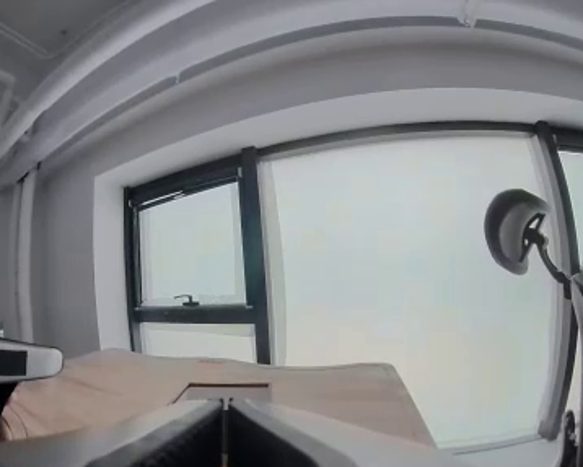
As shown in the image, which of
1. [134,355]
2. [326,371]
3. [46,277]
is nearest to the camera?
[326,371]

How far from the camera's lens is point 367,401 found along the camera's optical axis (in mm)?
546

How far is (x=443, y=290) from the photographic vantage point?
117.3cm

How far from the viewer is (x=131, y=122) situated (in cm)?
124.9

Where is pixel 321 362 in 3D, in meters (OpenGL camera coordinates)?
(0.184, -0.668, -1.213)

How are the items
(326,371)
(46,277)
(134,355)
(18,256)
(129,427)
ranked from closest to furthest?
(129,427)
(326,371)
(134,355)
(18,256)
(46,277)

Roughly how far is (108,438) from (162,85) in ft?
4.682

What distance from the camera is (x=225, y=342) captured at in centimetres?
127.6

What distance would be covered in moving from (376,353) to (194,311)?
40.87 inches

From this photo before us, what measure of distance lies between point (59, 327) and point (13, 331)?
46.6 cm

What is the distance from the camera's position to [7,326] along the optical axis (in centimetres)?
98.0

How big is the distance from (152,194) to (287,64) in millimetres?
1132

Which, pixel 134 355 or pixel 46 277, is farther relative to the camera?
pixel 46 277

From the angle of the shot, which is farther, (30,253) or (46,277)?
(46,277)

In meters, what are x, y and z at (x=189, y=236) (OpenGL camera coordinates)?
(-0.628, -0.008, -1.448)

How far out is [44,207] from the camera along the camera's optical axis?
1375 millimetres

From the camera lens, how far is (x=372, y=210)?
1.300m

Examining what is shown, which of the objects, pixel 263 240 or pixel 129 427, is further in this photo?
pixel 263 240

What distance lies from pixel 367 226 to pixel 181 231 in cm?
109.2

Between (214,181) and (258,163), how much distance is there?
282mm

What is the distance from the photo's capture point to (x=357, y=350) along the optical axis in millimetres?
1192

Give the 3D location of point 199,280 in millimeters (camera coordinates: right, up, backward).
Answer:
(-553, -281, -1398)

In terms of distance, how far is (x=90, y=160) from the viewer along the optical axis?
51.44 inches
